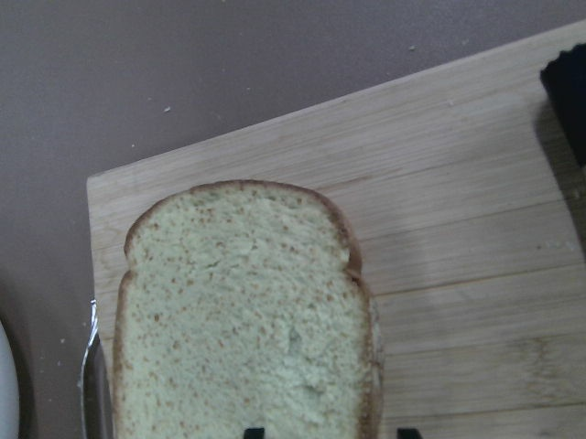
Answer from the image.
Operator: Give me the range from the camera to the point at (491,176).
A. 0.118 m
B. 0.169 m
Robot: B.
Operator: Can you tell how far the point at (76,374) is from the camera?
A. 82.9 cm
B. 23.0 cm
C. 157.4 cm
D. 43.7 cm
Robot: B.
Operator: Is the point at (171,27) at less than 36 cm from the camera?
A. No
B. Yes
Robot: B.
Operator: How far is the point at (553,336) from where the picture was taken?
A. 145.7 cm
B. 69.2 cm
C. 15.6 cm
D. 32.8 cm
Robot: C.
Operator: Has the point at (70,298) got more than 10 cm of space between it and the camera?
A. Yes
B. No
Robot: A.
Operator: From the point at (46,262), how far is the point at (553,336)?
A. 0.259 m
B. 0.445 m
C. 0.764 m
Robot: A.
